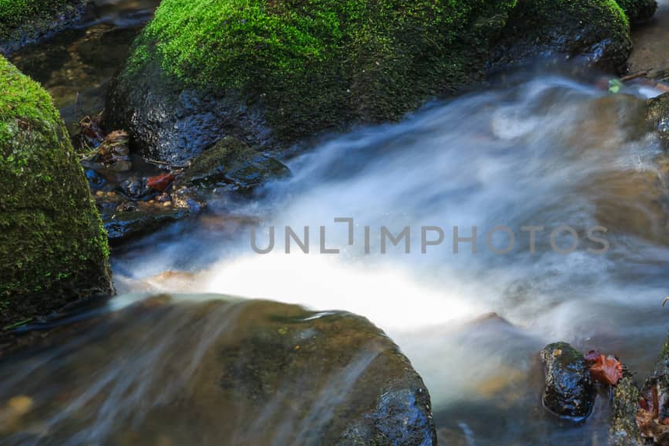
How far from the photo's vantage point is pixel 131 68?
22.8 ft

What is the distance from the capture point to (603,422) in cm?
478

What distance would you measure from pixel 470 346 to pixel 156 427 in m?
1.89

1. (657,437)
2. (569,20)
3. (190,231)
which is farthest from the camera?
(569,20)

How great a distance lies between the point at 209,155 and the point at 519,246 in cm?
217

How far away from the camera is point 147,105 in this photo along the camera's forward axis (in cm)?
669

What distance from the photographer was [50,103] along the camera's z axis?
5.04 meters

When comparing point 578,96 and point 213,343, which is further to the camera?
point 578,96

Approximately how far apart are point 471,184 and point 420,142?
512 millimetres

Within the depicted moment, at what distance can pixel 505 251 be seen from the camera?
617 cm

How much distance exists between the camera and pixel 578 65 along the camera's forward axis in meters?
7.29

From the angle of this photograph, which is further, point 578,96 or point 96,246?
point 578,96

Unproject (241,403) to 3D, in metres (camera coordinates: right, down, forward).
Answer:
(-0.44, 0.86, 4.53)

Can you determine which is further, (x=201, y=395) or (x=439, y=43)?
(x=439, y=43)

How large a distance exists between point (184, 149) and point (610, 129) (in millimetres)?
3082

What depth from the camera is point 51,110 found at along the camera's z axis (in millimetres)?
5008

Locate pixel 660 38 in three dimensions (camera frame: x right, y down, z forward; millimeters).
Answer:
(2856, -1624, 8023)

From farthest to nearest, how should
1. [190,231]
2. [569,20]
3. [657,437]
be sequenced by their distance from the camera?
1. [569,20]
2. [190,231]
3. [657,437]

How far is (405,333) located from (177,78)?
2.46 metres

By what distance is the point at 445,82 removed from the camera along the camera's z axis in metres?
7.10

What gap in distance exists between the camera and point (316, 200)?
6.46 metres

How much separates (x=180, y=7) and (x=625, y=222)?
3.56 m

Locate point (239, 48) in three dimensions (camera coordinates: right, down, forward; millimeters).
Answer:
(-640, -1190, 6511)
